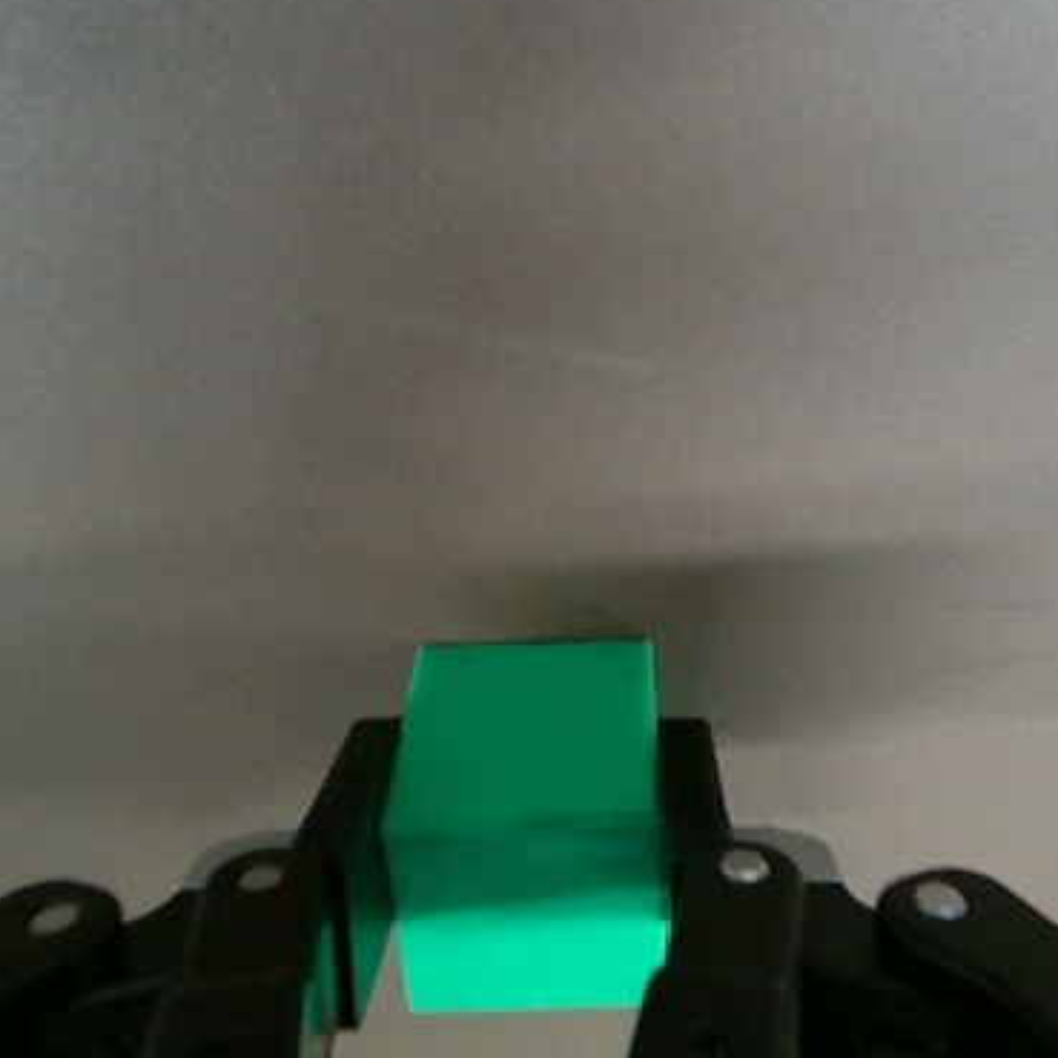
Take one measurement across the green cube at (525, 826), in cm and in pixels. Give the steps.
Actual size ~ 3.3 cm
Edges: (382, 831), (657, 823)
Apparent size = sqrt((657 - 382)**2 + (831 - 823)**2) = 275 px
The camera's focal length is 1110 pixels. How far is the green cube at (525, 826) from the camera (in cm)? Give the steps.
Distance = focal length * actual size / apparent size = 1110 * 3.3 / 275 = 13.3 cm
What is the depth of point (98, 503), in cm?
15.7
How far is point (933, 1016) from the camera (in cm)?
10.0
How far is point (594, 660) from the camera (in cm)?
15.9
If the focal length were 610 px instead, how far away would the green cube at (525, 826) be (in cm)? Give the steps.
Distance = focal length * actual size / apparent size = 610 * 3.3 / 275 = 7.3 cm
